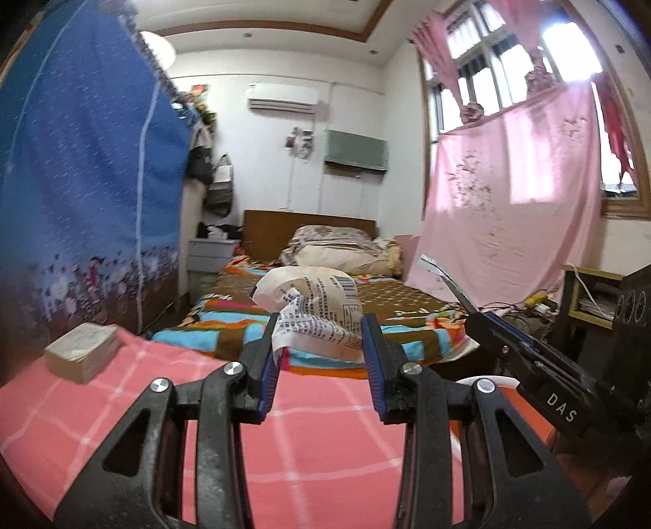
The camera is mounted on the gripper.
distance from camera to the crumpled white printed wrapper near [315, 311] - 4.3 in
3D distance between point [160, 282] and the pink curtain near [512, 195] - 79.9 in
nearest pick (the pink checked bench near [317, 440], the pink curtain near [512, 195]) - the pink checked bench
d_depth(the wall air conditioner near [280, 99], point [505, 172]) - 47.0 in
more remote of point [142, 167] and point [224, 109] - point [224, 109]
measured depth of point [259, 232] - 94.0 in
